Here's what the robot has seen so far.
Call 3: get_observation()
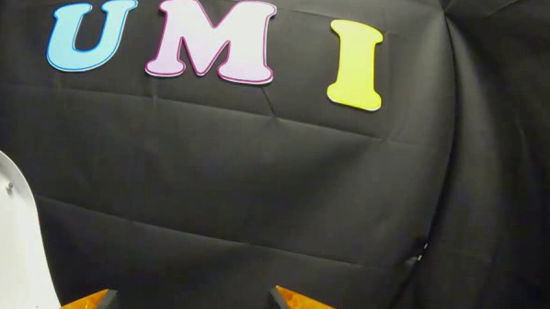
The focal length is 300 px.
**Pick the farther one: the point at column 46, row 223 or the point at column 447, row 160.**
the point at column 447, row 160

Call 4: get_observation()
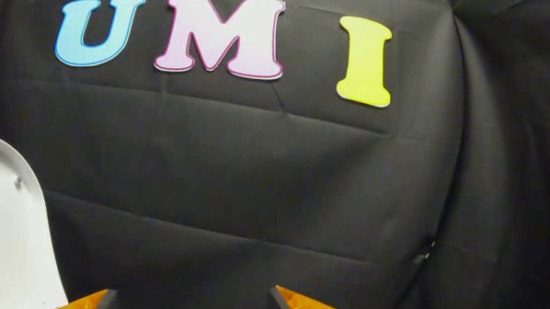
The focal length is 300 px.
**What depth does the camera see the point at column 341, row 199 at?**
approx. 0.782 m

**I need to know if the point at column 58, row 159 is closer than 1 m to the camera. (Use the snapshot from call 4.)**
yep

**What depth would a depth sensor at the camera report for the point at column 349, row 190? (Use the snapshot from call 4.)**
approx. 0.787 m

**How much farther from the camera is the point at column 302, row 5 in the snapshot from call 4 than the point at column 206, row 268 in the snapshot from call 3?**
0.144 m

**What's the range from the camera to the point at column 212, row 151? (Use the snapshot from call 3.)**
approx. 0.767 m

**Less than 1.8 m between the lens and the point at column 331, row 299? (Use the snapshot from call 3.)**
yep

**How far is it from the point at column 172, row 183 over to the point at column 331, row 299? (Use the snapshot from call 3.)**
approx. 0.579 m

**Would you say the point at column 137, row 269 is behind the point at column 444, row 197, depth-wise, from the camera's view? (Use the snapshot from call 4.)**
nope

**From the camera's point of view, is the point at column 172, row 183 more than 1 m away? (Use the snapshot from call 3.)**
nope

